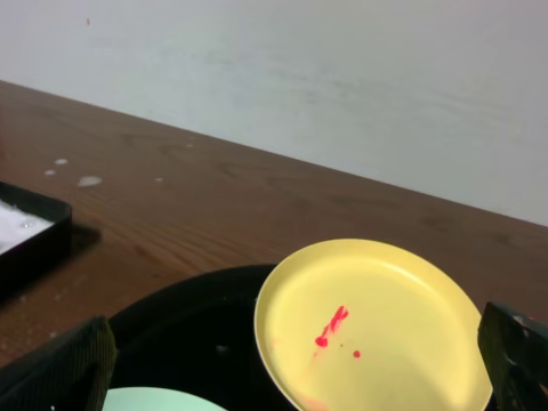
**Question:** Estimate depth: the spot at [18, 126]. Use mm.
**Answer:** Looks like 640 millimeters.

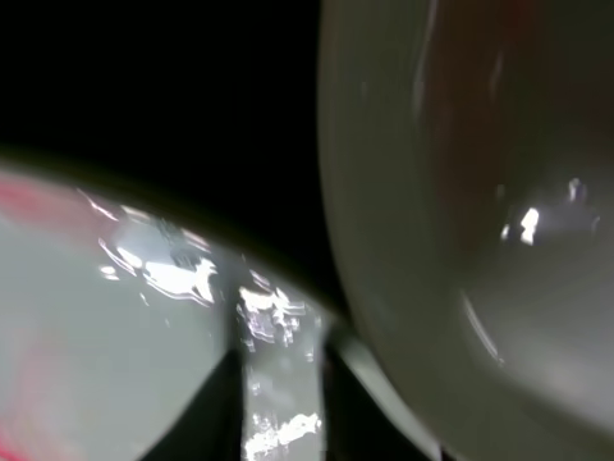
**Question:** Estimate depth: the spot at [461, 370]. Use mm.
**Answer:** Looks like 102 millimeters.

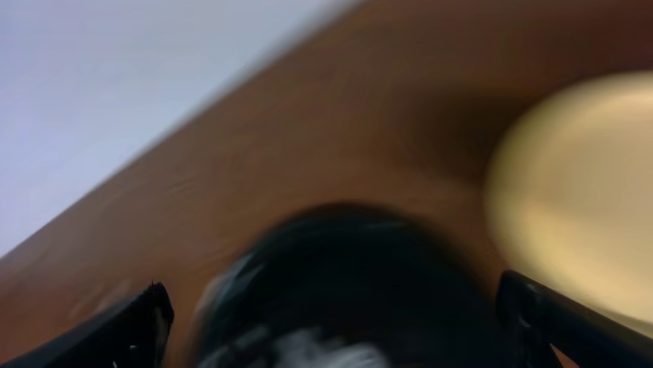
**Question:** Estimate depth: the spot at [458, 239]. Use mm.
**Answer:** Looks like 309 millimeters.

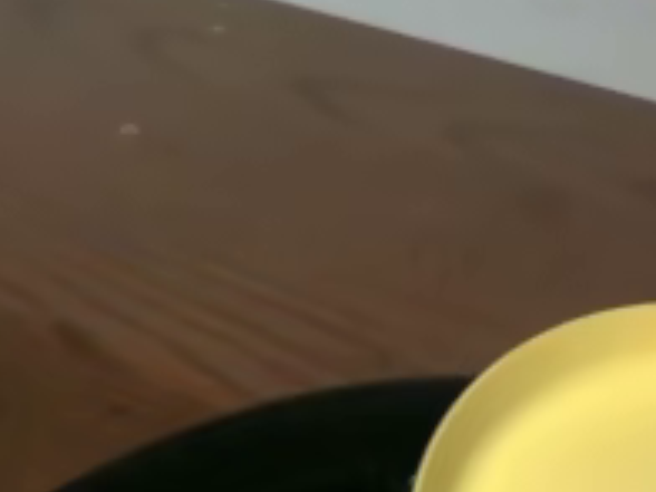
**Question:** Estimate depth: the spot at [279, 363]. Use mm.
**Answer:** Looks like 395 millimeters.

